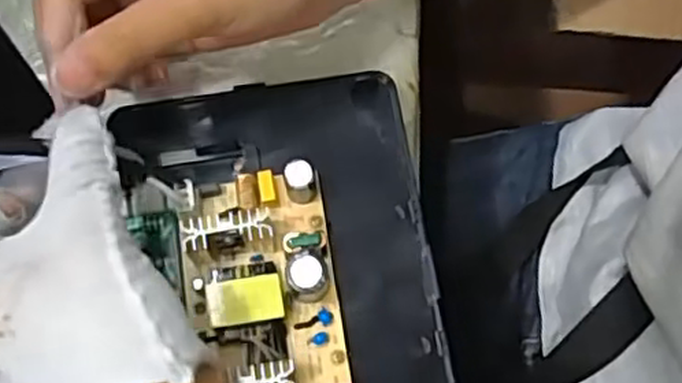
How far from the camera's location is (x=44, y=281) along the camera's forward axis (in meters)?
0.241

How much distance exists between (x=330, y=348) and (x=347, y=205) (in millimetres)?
64

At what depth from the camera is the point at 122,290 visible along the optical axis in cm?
23.9

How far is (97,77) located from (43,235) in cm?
6.1

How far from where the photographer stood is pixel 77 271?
0.241 m

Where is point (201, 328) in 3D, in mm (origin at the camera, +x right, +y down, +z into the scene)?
(-55, 54, 318)

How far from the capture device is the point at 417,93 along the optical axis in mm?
380

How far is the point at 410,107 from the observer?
0.378 meters

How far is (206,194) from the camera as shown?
33.4 cm

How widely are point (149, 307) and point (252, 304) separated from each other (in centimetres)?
7.0

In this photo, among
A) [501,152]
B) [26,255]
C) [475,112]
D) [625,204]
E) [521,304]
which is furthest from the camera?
[475,112]

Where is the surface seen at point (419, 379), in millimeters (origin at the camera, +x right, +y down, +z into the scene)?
(31, 75, 328)

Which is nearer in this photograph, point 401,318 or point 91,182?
point 91,182

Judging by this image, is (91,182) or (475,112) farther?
(475,112)

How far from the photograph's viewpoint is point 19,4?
0.377 metres

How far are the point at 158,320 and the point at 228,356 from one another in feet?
0.266

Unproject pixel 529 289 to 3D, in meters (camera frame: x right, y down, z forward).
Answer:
(0.120, 0.063, 0.525)

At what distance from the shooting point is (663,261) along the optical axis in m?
0.356

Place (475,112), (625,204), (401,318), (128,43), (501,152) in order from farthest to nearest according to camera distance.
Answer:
(475,112) > (501,152) > (625,204) > (401,318) > (128,43)

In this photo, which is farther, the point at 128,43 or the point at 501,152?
the point at 501,152

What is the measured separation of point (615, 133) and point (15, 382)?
1.308ft

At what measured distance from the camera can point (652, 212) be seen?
36.2 cm
